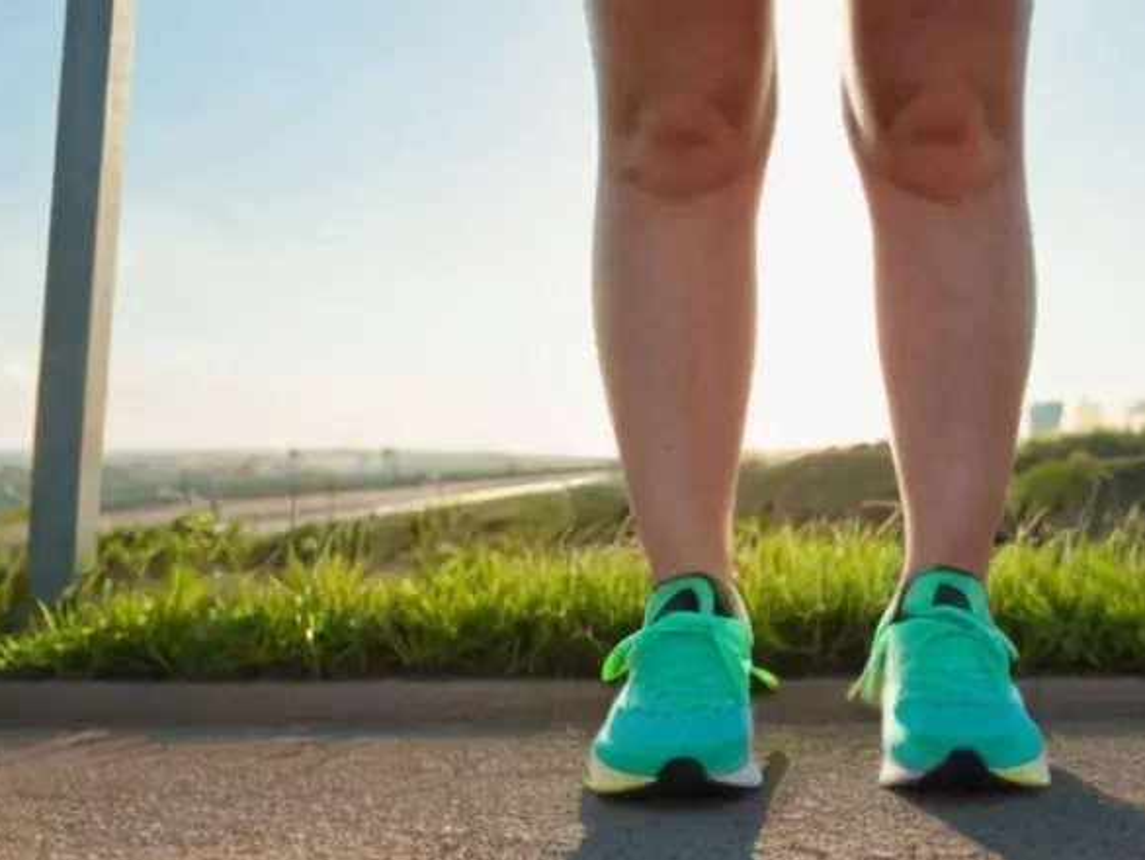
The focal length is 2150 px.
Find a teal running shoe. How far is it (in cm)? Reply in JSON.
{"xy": [950, 692], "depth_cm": 122.6}
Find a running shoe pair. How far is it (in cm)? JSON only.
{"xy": [899, 679], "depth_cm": 125.5}
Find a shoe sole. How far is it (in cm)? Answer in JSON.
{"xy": [673, 780], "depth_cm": 119.3}
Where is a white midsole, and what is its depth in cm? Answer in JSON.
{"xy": [636, 782], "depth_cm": 120.5}
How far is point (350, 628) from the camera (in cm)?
176.5
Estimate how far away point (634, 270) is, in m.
1.353
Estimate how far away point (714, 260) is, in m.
1.367
